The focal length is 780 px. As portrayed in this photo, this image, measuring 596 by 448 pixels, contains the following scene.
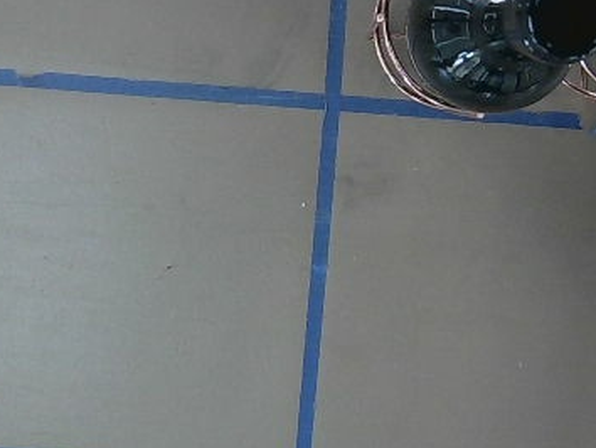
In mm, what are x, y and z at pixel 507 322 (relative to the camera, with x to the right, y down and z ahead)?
(133, 63, 489)

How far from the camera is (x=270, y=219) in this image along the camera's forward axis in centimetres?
48.4

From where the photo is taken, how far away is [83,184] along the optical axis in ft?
1.59

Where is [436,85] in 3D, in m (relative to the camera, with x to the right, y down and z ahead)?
(0.057, -0.057, 0.314)

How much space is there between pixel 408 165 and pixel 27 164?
0.758 feet

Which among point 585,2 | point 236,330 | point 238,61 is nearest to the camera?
point 585,2

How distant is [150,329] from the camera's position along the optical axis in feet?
1.64

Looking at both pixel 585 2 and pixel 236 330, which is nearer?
pixel 585 2

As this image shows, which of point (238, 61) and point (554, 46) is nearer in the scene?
point (554, 46)

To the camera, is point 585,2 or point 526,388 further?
point 526,388

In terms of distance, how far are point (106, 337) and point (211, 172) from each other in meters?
0.12

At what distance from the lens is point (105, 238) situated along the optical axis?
0.49m

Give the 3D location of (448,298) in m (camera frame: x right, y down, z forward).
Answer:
(0.095, 0.047, 0.488)

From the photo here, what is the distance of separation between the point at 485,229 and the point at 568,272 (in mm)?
59

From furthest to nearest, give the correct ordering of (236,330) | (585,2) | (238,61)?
1. (236,330)
2. (238,61)
3. (585,2)

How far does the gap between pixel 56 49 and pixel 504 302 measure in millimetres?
314

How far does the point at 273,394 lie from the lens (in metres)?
0.51

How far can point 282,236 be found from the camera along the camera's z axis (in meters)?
0.49

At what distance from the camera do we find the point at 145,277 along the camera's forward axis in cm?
49.5

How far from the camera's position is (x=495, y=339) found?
49.1cm

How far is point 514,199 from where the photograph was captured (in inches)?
18.67

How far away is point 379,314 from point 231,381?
4.06 inches
